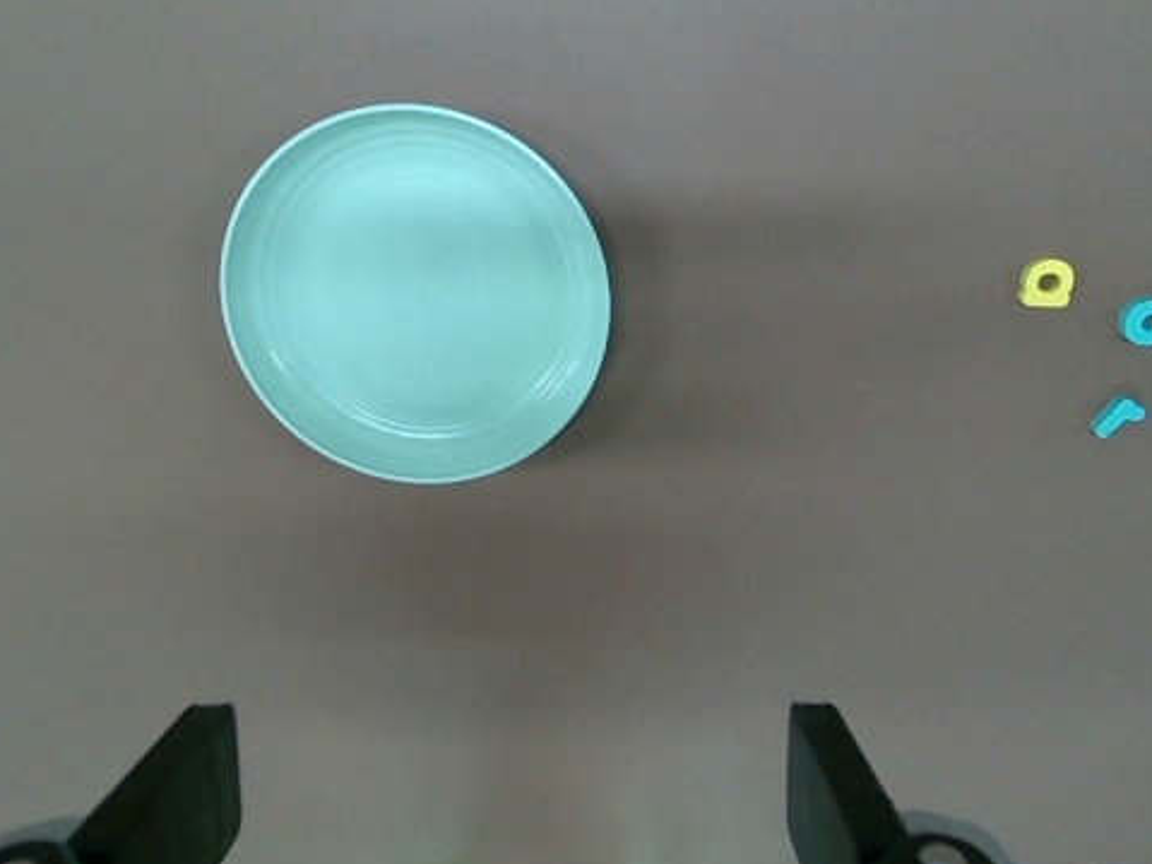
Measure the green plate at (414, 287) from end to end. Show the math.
Real size ≈ 19.7 cm
Opposite edges: (222, 293), (609, 293)
Size in pixels = 609 - 222 = 387 px
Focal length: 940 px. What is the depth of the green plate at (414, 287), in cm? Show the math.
Depth = focal length * real size / size in pixels = 940 * 19.7 / 387 = 47.9 cm
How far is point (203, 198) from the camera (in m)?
0.482
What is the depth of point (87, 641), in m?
0.583
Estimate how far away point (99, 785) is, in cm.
62.4
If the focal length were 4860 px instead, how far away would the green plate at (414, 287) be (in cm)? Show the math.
Depth = focal length * real size / size in pixels = 4860 * 19.7 / 387 = 247.4 cm
